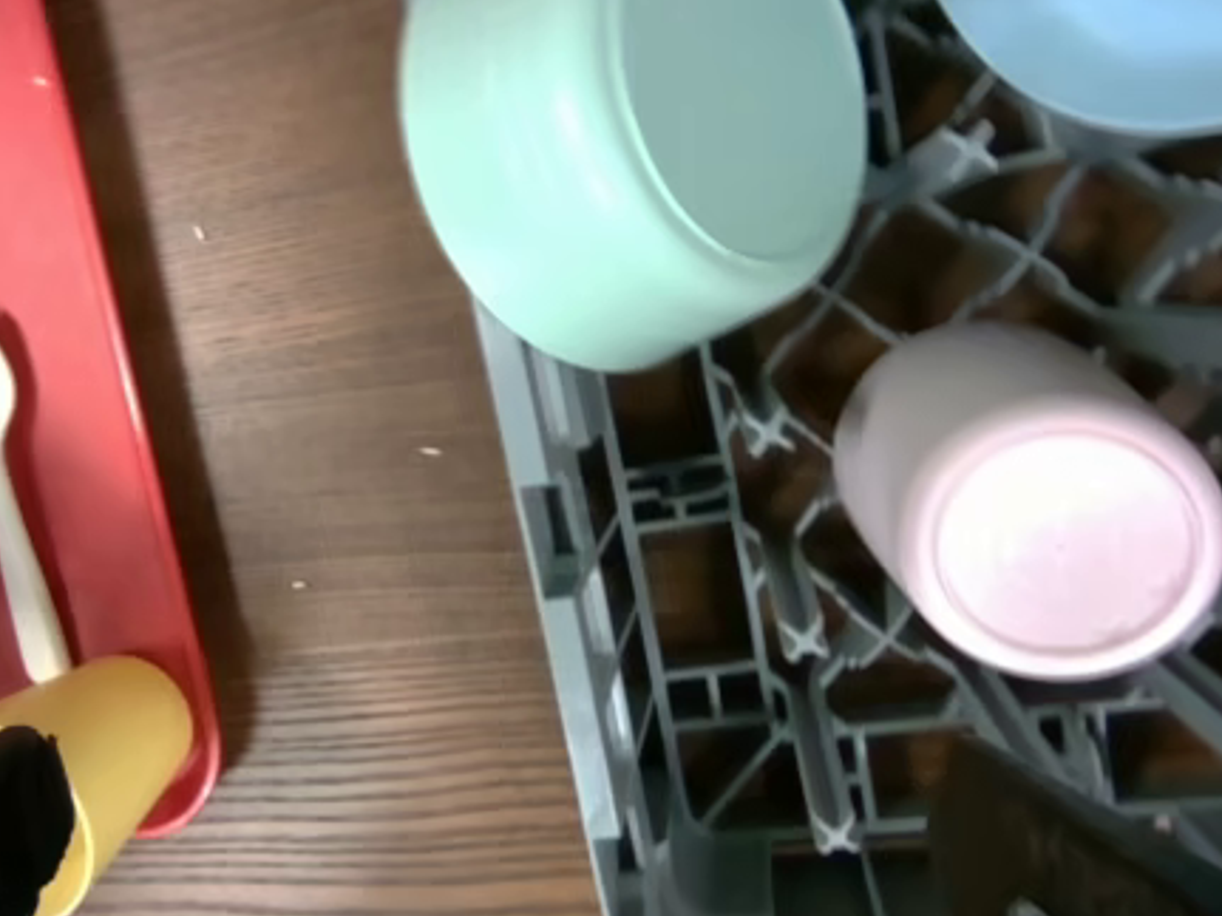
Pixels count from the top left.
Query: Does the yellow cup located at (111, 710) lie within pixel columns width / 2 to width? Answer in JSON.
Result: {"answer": "no"}
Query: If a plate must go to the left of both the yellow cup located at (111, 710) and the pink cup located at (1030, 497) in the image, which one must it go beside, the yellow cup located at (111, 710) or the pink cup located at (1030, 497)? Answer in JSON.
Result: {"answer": "the yellow cup"}
